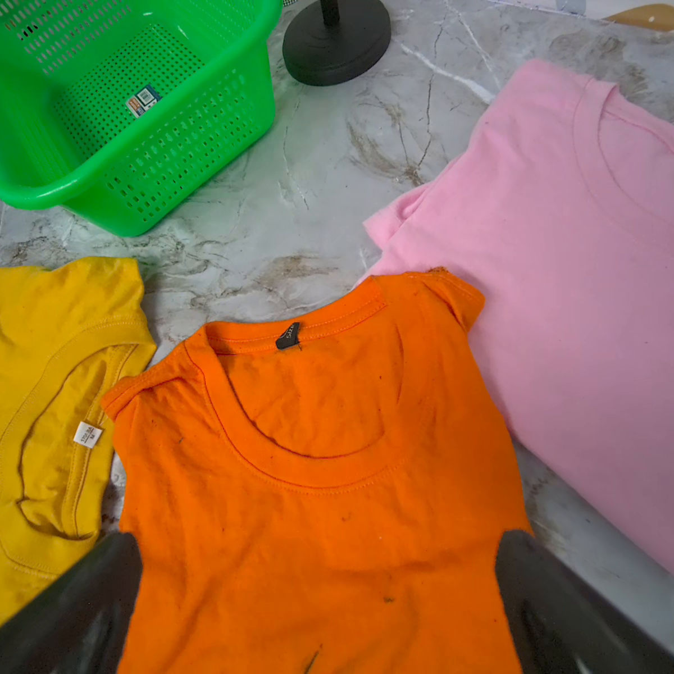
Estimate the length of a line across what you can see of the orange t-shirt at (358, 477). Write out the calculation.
Physical span ≈ 23.9 cm
Opposite edges: (125, 492), (517, 468)
Span in the image = √((517 - 125)² + (492 - 468)²) = 393 px
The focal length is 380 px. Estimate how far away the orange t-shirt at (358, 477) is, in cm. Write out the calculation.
Depth = focal length · physical span / span in the image = 380 · 23.9 / 393 = 23.1 cm
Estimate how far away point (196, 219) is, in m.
0.354
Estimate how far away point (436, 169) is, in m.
0.311
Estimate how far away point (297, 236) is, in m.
0.320
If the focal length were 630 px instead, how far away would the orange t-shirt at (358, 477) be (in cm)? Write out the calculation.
Depth = focal length · physical span / span in the image = 630 · 23.9 / 393 = 38.3 cm
